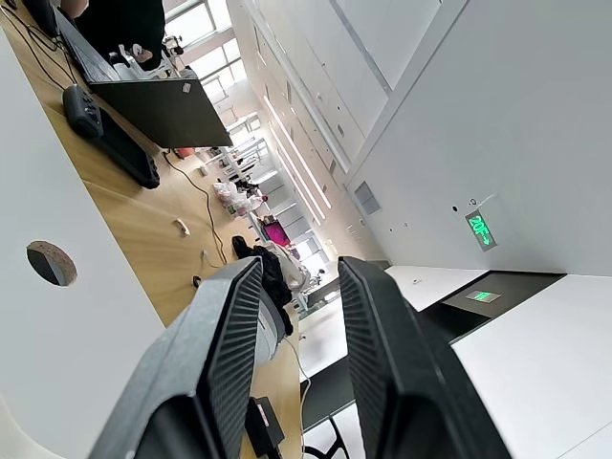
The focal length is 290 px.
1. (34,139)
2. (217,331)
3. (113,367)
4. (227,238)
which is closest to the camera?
(217,331)

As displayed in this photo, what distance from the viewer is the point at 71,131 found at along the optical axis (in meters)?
0.437

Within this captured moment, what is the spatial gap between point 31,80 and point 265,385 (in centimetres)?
62.1

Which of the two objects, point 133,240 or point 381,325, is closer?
point 381,325

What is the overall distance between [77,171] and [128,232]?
101mm

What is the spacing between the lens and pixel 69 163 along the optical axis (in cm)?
37.9

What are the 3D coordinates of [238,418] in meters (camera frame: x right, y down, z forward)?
(-0.016, 0.041, 0.070)

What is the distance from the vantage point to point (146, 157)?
600 millimetres

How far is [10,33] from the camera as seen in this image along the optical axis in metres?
0.408

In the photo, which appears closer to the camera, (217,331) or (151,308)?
(217,331)

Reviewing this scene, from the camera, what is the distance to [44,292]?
0.240m

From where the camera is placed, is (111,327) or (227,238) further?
(227,238)

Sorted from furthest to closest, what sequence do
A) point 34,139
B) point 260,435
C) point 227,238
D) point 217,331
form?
point 227,238 → point 260,435 → point 34,139 → point 217,331

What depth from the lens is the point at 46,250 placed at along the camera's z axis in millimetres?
266

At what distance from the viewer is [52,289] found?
0.249 m

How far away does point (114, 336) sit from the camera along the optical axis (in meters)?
0.286

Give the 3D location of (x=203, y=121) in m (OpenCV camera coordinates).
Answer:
(-0.263, -0.329, 0.761)

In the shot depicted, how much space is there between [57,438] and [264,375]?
1.479ft

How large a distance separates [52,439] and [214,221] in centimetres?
85.8

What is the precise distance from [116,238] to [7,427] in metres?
0.267

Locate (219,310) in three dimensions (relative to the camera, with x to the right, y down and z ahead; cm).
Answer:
(-2.0, 1.5, 6.8)

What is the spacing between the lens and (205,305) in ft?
0.228

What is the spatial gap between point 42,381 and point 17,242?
122 mm
